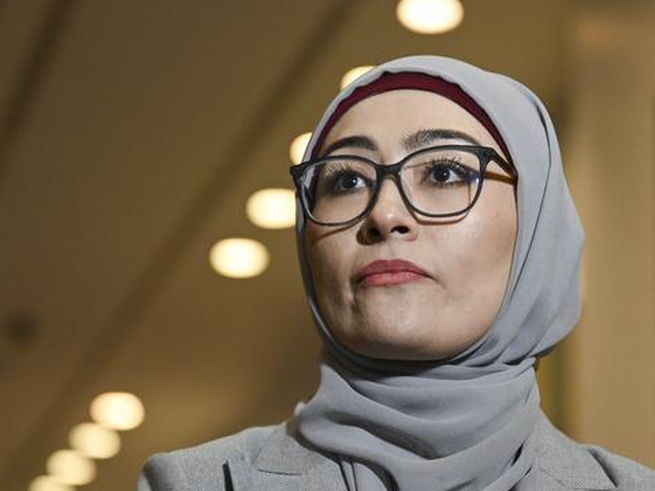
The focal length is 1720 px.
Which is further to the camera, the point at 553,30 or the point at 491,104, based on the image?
the point at 553,30

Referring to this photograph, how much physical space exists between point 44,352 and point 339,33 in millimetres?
735

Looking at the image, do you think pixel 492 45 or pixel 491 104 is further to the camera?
pixel 492 45

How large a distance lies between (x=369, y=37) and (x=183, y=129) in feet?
1.50

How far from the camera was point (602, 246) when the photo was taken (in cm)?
330

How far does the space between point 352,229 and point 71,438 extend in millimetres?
1110

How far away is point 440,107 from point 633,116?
204 centimetres

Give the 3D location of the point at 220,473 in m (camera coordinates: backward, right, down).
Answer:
(-1.48, -0.09, 0.20)

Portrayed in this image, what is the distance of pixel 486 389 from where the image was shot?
1428 millimetres

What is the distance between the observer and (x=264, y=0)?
2877mm

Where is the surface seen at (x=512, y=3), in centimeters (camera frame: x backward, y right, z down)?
(-287, 31, -41)

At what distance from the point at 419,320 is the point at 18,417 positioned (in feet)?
4.64

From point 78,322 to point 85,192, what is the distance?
223 millimetres

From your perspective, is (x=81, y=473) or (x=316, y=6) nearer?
(x=81, y=473)

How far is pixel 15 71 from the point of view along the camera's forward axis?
3.17 meters

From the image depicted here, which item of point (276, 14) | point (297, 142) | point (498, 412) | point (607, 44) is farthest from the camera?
point (607, 44)

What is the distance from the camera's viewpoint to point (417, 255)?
143 centimetres

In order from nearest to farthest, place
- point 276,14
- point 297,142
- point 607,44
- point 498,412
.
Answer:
point 498,412, point 297,142, point 276,14, point 607,44

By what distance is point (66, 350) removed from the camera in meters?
2.84

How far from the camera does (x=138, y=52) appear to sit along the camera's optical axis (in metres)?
2.95

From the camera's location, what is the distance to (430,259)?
143cm

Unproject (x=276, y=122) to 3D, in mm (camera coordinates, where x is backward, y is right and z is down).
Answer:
(-2679, -79, -192)

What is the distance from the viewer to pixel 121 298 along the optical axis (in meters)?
2.83
